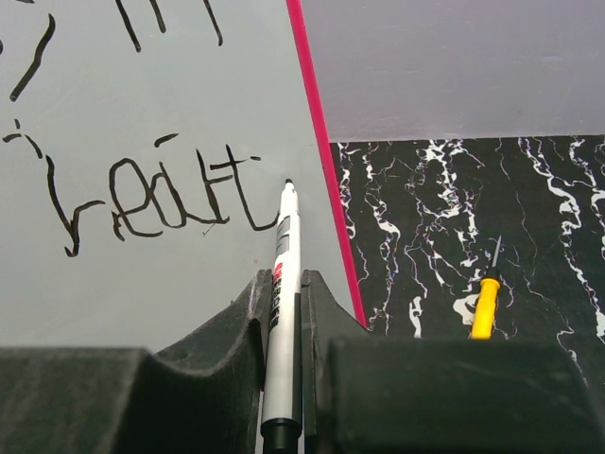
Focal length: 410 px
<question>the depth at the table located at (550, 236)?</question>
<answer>46.7 centimetres, roughly.</answer>
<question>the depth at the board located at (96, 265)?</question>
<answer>20.4 centimetres, roughly.</answer>
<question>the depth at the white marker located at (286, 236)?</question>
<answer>16.4 centimetres, roughly.</answer>
